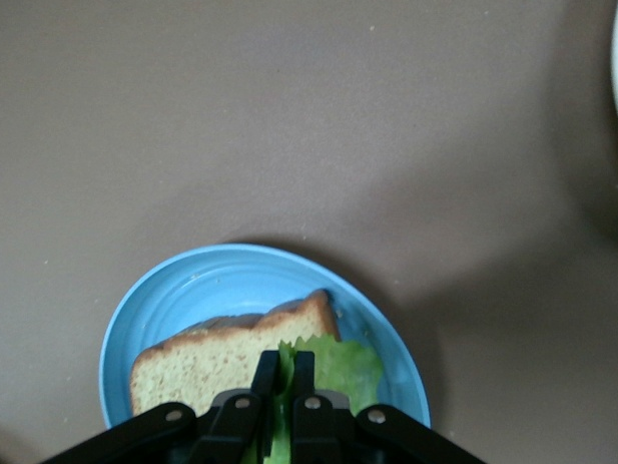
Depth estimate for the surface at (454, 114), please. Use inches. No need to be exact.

8 in

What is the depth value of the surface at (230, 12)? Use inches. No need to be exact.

8 in

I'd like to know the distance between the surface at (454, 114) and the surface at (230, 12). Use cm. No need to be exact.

13 cm

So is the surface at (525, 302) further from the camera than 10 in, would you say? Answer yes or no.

no

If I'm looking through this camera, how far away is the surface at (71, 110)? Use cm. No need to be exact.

25 cm

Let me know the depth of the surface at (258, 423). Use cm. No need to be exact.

11 cm

